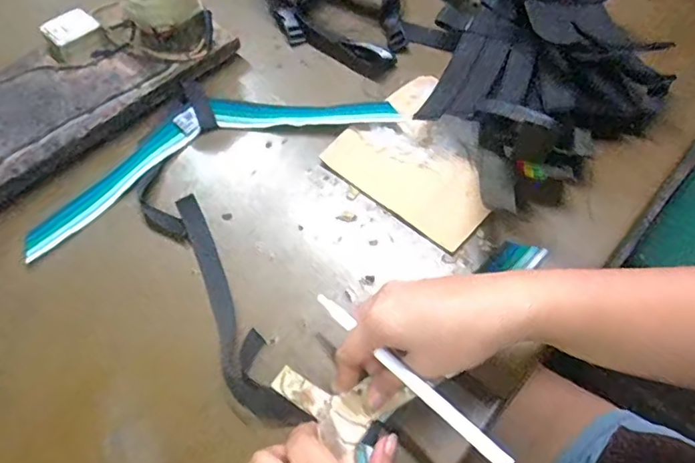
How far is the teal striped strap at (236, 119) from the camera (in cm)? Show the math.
Opposite edges: (24, 247), (392, 104)
Actual size ~ 37.2 cm
Size in the image = sqrt((392 - 24)**2 + (247 - 104)**2) = 395 px
Focal length ~ 530 px
Distance from the camera = focal length * actual size / size in the image = 530 * 37.2 / 395 = 49.9 cm
